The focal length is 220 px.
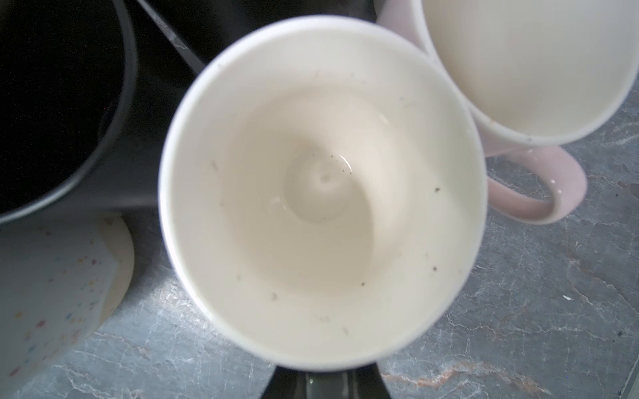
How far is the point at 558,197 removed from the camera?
0.085 meters

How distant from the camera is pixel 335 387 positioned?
6.2 cm

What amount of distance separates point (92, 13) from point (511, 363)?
0.322 m

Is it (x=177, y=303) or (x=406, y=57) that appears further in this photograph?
(x=177, y=303)

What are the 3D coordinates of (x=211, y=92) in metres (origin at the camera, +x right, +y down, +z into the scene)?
(-0.028, -0.023, 0.055)

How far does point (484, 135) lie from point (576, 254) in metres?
0.216

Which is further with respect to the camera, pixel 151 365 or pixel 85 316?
pixel 151 365

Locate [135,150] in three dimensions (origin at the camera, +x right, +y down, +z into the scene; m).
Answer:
(-0.054, -0.011, 0.063)

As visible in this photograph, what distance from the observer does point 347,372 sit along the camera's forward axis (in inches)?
2.42

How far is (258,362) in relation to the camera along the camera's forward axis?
0.153 metres

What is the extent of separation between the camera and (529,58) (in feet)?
0.297

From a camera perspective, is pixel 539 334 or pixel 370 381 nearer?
pixel 370 381

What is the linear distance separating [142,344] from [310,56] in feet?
0.613

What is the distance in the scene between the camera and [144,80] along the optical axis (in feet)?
0.194

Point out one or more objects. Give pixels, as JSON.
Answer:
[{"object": "mug", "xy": [321, 193]}]

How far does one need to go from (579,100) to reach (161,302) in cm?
22.4

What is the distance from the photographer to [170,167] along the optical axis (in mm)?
52

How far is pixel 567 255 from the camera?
0.628ft
